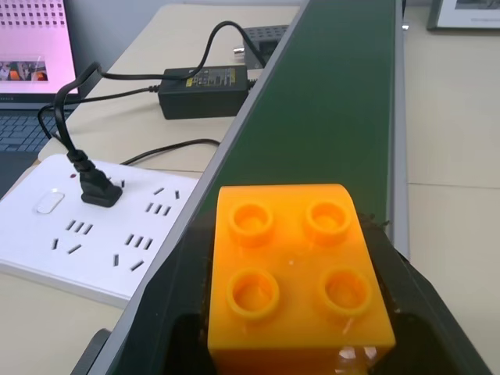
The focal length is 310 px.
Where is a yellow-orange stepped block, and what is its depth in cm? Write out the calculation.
Pixel: (298, 308)
Endpoints: (212, 279), (376, 279)
Apparent size = 376 - 212 = 164 px
Actual size ≈ 3.3 cm
Distance from the camera = focal length · actual size / apparent size = 310 · 3.3 / 164 = 6.2 cm
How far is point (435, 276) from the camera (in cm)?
19.4
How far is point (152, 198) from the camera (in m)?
0.229
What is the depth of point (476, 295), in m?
0.185
